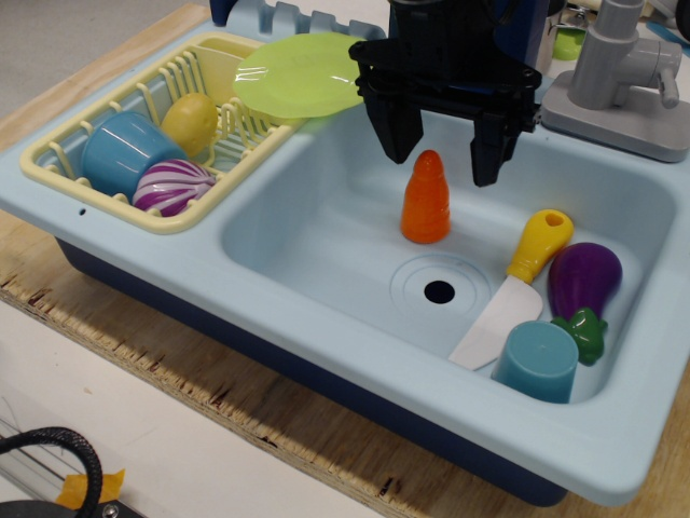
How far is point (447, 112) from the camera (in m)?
0.33
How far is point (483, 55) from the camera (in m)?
0.31
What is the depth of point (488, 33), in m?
0.32
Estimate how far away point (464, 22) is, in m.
0.29
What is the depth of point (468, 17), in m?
0.30
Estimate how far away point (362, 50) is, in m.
0.34
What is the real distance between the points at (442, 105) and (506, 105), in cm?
3.6
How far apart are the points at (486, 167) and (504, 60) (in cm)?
5.4
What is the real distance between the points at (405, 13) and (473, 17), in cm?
3.6
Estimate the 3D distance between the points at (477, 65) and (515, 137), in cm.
5.0
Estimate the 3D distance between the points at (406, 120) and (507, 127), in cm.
6.7
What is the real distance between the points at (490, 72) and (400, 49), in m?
0.04
